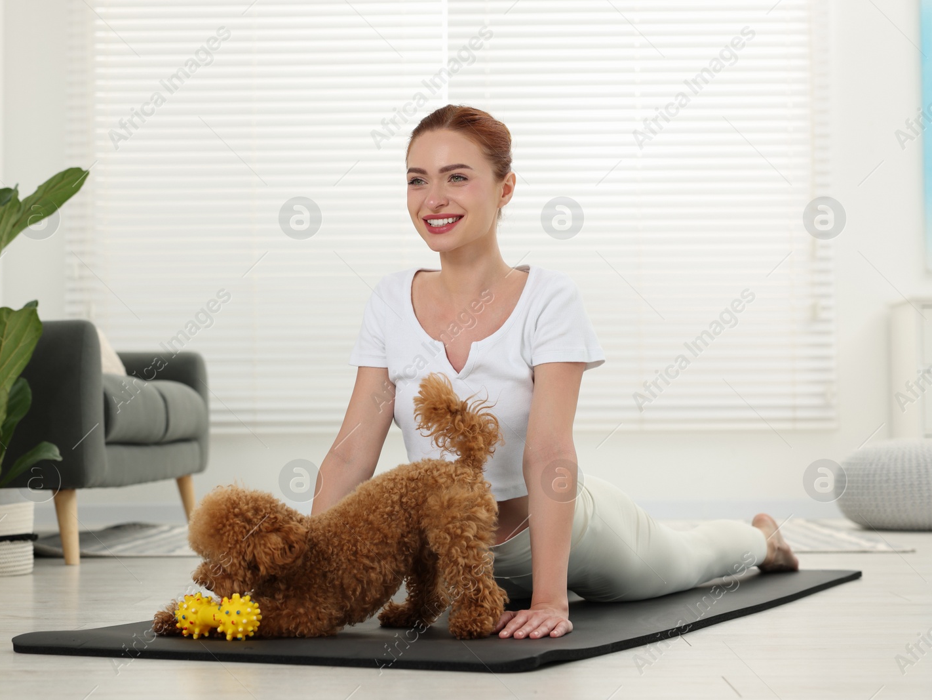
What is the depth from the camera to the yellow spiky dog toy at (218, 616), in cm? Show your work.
Edge pixels: (175, 615), (261, 617)
Real size parallel to the image plane ~ 12.7 cm
Apparent size = sqrt((261 - 175)**2 + (617 - 615)**2) = 86 px
Focal length ~ 950 px
Distance = focal length * real size / apparent size = 950 * 12.7 / 86 = 140.3 cm
